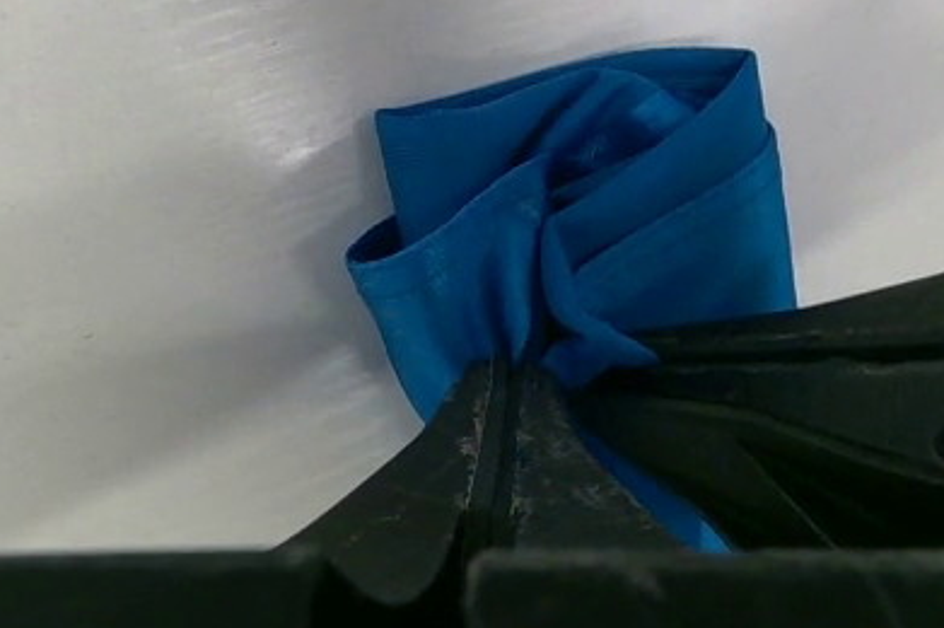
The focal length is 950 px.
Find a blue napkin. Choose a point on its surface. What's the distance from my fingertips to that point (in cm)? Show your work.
Where the fingertips would meet: at (510, 380), depth: about 14.9 cm
Blue napkin: at (585, 204), depth: about 15.6 cm
Ahead = object depth - fingertip depth = 15.6 - 14.9 = 0.7 cm
Right of the fingertips: about 1.2 cm
Down from the fingertips: about -2.8 cm
Distance = sqrt(ahead^2 + right^2 + down^2) = sqrt(0.7^2 + 1.2^2 + (-2.8)^2) = 3.1 cm
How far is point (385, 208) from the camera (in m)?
0.16
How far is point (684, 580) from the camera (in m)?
0.03
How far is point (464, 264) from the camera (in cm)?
14.9
